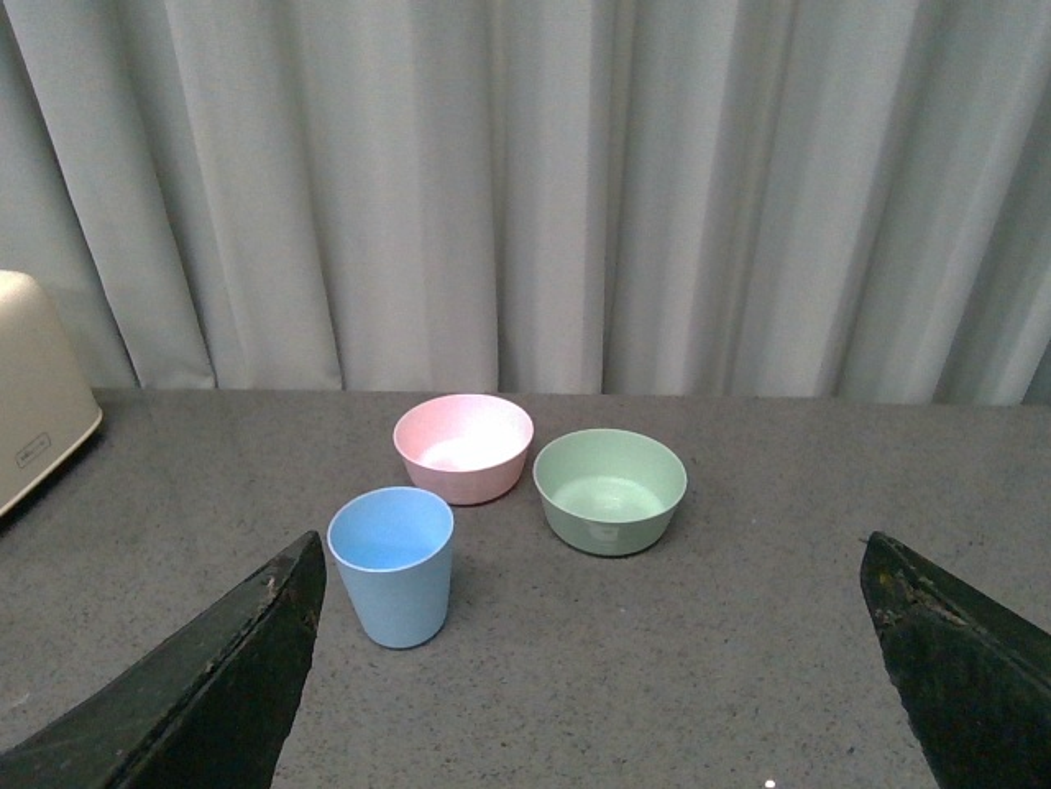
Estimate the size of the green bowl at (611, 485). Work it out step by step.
True size ≈ 11.2 cm
Edge pixels: (541, 492), (683, 492)
Apparent size = 683 - 541 = 142 px
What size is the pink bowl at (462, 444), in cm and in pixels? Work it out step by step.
True size ≈ 11.1 cm
Edge pixels: (398, 449), (526, 449)
Apparent size = 526 - 398 = 128 px
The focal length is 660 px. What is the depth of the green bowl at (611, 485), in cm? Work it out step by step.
Distance from the camera = focal length × true size / apparent size = 660 × 11.2 / 142 = 52.1 cm
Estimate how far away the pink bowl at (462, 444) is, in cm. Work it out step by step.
Distance from the camera = focal length × true size / apparent size = 660 × 11.1 / 128 = 57.2 cm
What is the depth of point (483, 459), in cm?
60.0
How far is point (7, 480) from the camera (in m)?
0.523
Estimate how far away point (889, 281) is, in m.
0.679
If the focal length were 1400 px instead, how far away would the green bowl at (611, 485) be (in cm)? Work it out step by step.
Distance from the camera = focal length × true size / apparent size = 1400 × 11.2 / 142 = 110.4 cm
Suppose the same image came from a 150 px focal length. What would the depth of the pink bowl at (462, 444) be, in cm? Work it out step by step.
Distance from the camera = focal length × true size / apparent size = 150 × 11.1 / 128 = 13.0 cm
